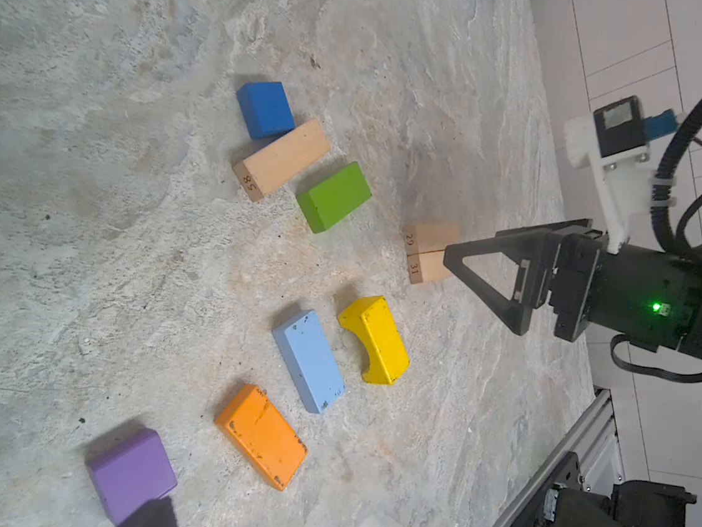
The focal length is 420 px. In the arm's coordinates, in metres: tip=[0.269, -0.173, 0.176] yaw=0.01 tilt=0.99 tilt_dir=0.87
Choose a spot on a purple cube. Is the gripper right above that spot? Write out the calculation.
Purple cube: at (131, 472)
Going straight down, the gripper lands at: (133, 449)
Gap right in the image ~ 0.001 m
Gap up in the image ~ -0.010 m
Image right, in the arm's axes = (cos(yaw), sin(yaw)) = (cos(0.01), sin(0.01)) = (1.000, 0.010)
Image up, in the arm's axes = (-sin(yaw), cos(yaw)) = (-0.010, 1.000)
Move = gap right * image right + gap up * image up = 0.001 * (1.000, 0.010) + (-0.010) * (-0.010, 1.000) = (0.001, -0.010) m
Target = tip + move = (0.269, -0.173) + (0.001, -0.010) = (0.270, -0.183) m
Length of the move = sqrt(0.001**2 + (-0.010)**2) = 0.010 m
Lined up (within 0.02 m)? 0.010 < 0.02, so yes
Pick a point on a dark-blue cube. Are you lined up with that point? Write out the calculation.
Dark-blue cube: at (260, 97)
Going straight down, the gripper lands at: (133, 449)
Gap right in the image ~ 0.053 m
Gap up in the image ~ 0.199 m
Image right, in the arm's axes = (cos(yaw), sin(yaw)) = (cos(0.01), sin(0.01)) = (1.000, 0.010)
Image up, in the arm's axes = (-sin(yaw), cos(yaw)) = (-0.010, 1.000)
Move = gap right * image right + gap up * image up = 0.053 * (1.000, 0.010) + 0.199 * (-0.010, 1.000) = (0.051, 0.200) m
Target = tip + move = (0.269, -0.173) + (0.051, 0.200) = (0.320, 0.027) m
Length of the move = sqrt(0.051**2 + 0.200**2) = 0.206 m
Lined up (within 0.02 m)? 0.206 >= 0.02, so no
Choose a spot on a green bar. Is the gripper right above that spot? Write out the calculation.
Green bar: at (339, 194)
Going straight down, the gripper lands at: (133, 449)
Gap right in the image ~ 0.125 m
Gap up in the image ~ 0.158 m
Image right, in the arm's axes = (cos(yaw), sin(yaw)) = (cos(0.01), sin(0.01)) = (1.000, 0.010)
Image up, in the arm's axes = (-sin(yaw), cos(yaw)) = (-0.010, 1.000)
Move = gap right * image right + gap up * image up = 0.125 * (1.000, 0.010) + 0.158 * (-0.010, 1.000) = (0.123, 0.159) m
Target = tip + move = (0.269, -0.173) + (0.123, 0.159) = (0.392, -0.014) m
Length of the move = sqrt(0.123**2 + 0.159**2) = 0.201 m
Lined up (within 0.02 m)? 0.201 >= 0.02, so no
